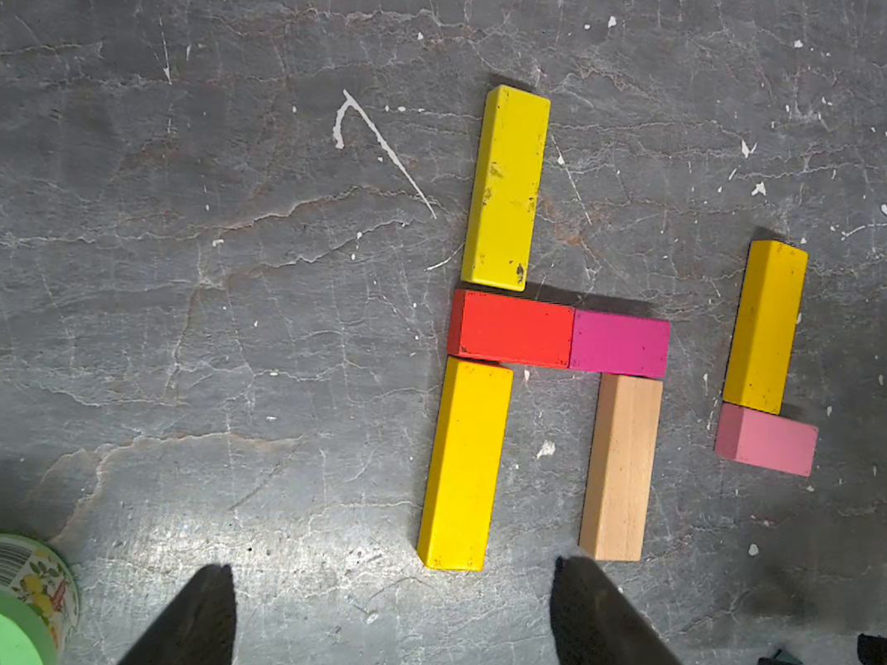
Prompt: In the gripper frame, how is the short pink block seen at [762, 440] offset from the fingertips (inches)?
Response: right: 8.1, down: 4.8, forward: 7.0

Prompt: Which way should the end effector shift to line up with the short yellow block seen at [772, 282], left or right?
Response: right

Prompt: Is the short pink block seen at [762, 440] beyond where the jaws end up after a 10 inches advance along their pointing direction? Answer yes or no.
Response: no

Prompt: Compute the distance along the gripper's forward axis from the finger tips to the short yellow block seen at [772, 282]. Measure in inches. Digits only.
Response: 8.6

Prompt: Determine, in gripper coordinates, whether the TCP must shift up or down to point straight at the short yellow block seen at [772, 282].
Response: down

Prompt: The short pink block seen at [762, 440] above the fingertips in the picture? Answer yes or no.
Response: yes

